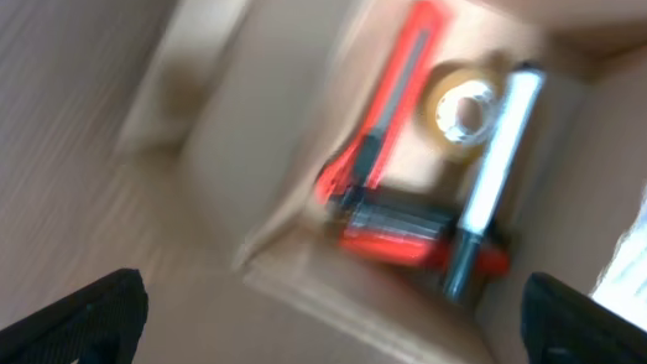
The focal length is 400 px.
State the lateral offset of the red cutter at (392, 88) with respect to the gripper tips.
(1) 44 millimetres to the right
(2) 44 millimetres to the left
(1) 44 millimetres to the right
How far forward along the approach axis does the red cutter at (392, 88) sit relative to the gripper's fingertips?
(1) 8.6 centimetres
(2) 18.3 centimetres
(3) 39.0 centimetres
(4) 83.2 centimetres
(2) 18.3 centimetres
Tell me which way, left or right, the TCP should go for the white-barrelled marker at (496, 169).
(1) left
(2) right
(2) right
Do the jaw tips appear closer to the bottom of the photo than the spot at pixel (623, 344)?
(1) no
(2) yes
(1) no
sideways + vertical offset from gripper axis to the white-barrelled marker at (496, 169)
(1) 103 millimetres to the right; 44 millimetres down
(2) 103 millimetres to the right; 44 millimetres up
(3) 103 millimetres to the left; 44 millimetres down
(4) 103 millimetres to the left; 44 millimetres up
(1) 103 millimetres to the right; 44 millimetres down
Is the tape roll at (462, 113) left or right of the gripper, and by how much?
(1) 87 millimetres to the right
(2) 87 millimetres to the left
(1) 87 millimetres to the right
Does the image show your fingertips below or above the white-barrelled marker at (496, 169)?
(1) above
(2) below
(2) below
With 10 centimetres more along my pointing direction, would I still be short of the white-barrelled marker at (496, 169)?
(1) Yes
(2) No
(1) Yes
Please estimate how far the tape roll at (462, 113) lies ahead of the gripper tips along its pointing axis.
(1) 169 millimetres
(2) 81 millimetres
(1) 169 millimetres
